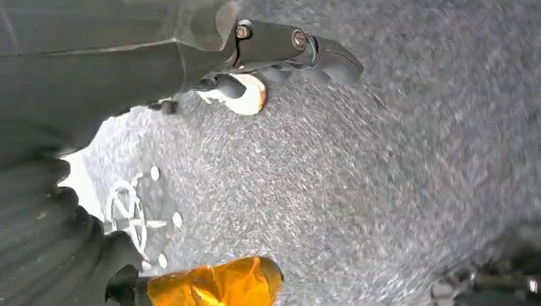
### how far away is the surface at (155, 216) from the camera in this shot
Looks like 114.4cm.

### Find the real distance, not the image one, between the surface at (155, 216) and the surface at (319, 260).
My estimate is 70.3cm.

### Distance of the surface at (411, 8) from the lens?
I'd say 55.9cm.

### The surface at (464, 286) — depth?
Close to 48.8cm.

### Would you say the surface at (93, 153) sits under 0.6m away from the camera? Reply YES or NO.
NO

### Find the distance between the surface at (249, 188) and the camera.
About 84.1cm.

